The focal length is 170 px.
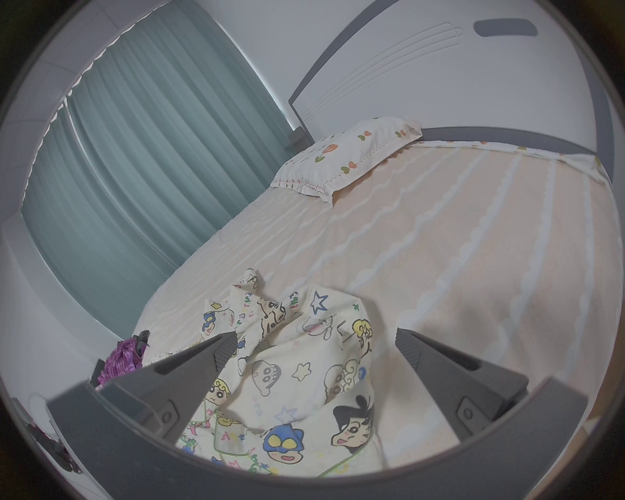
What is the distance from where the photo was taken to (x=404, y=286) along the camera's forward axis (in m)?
0.164

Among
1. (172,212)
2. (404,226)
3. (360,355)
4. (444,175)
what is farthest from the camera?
(172,212)

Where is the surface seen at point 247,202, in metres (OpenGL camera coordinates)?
(-0.583, 0.427, -1.429)

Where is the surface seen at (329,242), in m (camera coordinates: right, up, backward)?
(0.031, 0.014, -0.293)

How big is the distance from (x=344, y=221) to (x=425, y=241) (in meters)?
0.158

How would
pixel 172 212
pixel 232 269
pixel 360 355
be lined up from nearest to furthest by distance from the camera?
1. pixel 360 355
2. pixel 232 269
3. pixel 172 212

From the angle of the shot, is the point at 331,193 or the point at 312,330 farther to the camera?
the point at 331,193

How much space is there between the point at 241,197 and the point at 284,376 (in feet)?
4.927

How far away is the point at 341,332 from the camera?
6.09 inches

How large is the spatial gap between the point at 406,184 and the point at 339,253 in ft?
0.664

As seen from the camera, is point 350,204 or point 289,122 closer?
point 350,204

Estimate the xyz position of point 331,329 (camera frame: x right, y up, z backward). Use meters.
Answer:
(0.020, -0.082, -0.163)

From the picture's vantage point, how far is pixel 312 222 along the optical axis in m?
0.381

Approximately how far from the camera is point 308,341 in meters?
0.167

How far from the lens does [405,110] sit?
0.407 m

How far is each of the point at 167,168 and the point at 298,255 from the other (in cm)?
154.3

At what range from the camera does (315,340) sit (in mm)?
166

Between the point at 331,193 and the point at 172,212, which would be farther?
the point at 172,212

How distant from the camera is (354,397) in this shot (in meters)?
0.088

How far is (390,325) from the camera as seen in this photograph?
0.145 metres

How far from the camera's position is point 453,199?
0.203 metres

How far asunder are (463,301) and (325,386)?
14.7 cm

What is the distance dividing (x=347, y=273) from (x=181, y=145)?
1629 millimetres
